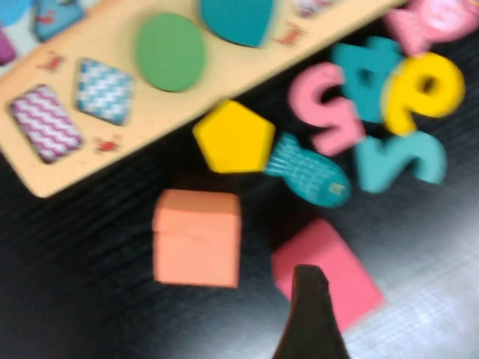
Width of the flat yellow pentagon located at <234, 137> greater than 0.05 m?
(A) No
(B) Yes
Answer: (A) No
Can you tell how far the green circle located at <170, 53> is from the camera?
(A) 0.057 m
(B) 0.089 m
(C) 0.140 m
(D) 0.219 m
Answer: (D) 0.219 m
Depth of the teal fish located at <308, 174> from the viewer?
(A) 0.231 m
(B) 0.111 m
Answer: (A) 0.231 m
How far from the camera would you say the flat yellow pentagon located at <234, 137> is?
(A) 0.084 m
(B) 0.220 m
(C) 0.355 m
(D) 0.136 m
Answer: (B) 0.220 m
